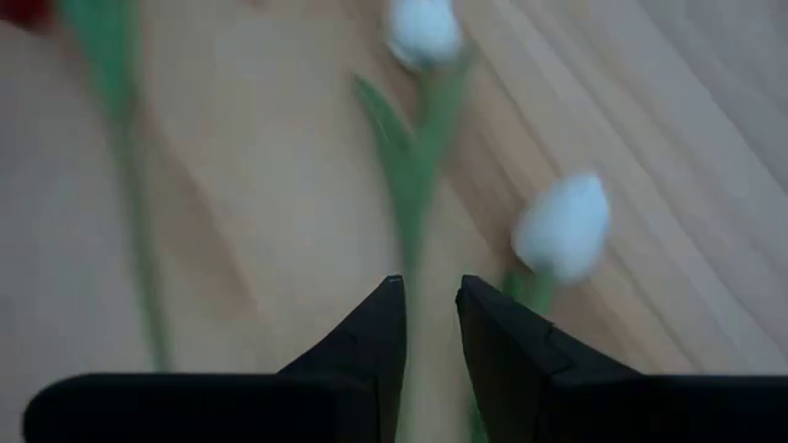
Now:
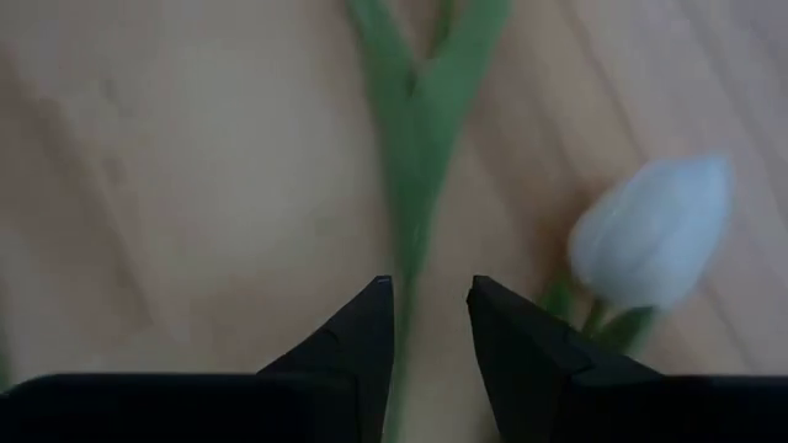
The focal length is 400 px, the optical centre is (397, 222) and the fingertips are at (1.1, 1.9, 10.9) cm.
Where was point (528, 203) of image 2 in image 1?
[488, 216]
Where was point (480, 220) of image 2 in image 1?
[458, 230]
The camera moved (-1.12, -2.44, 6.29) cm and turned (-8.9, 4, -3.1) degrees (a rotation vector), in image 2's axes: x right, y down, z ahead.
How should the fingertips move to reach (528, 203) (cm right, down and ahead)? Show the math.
Match in image 1: (488, 216)
Lens distortion: small
With the camera's turn undone = (488, 216) rotated by (8.9, -4, 3.1) degrees = (462, 158)
Shift in x = 462 - 528 = -66 px
Pixels from centre = 462 - 397 = 65 px
Depth = (focal length * move right - pixels from centre * move ahead) / shift = (400 * (-1.12) - 65 * 6.29) / (-66) = (-448 - 408.85) / (-66) = -856.85 / (-66) = 13.0 cm
Right of the camera = (x - centre x) * depth / focal length = (528 - 397) * 13.0 / 400 = 4.3 cm
Down from the camera = (y - centre y) * depth / focal length = (203 - 222) * 13.0 / 400 = -0.6 cm
From the fingertips = (right, down, depth) - fingertips = (4.3, -0.6, 13.0) - (1.1, 1.9, 10.9) = (3.2, -2.5, 2.1) cm
Between the fingers? no
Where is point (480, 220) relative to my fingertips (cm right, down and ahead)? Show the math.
Match in image 1: (458, 230)
Lens distortion: small
With the camera's turn undone = (458, 230) rotated by (8.9, -4, 3.1) degrees = (431, 170)
Shift in y = 170 - 220 = -50 px
Pixels from centre = 170 - 222 = -52 px
Depth = (focal length * move down - pixels from centre * move ahead) / shift = (400 * (-2.44) - (-52) * 6.29) / (-50) = (-976 - (-327.08)) / (-50) = -648.92 / (-50) = 13.0 cm
Right of the camera = (x - centre x) * depth / focal length = (480 - 397) * 13.0 / 400 = 2.7 cm
Down from the camera = (y - centre y) * depth / focal length = (220 - 222) * 13.0 / 400 = -0.1 cm
From the fingertips = (right, down, depth) - fingertips = (2.7, -0.1, 13.0) - (1.1, 1.9, 10.9) = (1.6, -2.0, 2.1) cm
Between the fingers? no
